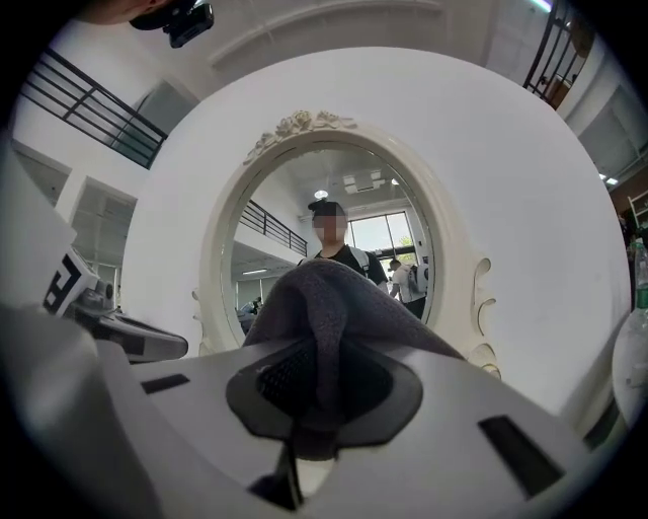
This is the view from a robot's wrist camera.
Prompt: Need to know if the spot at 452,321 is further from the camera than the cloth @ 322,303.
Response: yep

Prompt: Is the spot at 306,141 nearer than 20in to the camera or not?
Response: yep

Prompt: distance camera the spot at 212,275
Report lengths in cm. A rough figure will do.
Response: Maybe 31cm.

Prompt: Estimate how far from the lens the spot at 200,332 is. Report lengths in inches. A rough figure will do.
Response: 12in, roughly.

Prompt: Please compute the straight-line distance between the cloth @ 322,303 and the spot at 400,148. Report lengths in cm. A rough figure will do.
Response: ~31cm

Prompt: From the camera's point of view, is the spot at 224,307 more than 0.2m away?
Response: yep

